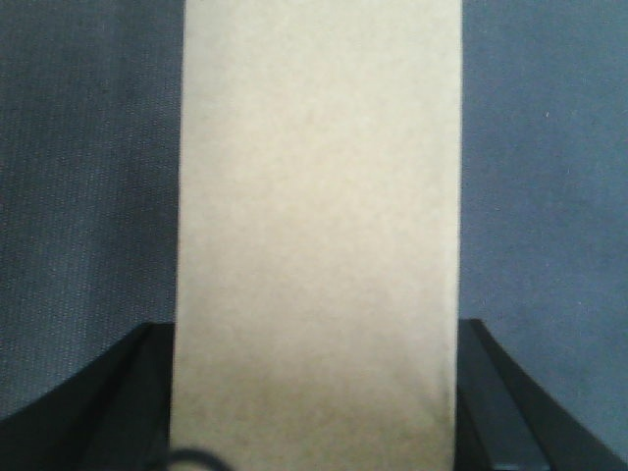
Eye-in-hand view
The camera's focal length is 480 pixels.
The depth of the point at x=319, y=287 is 7.8cm.
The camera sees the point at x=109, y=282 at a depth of 24.0cm.
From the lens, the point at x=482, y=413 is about 7.4cm away.
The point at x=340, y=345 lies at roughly 7.7cm from the camera.
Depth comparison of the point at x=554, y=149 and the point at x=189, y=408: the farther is the point at x=554, y=149.
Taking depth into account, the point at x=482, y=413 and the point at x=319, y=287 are 3.1cm apart.
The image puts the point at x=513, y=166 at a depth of 32.5cm.
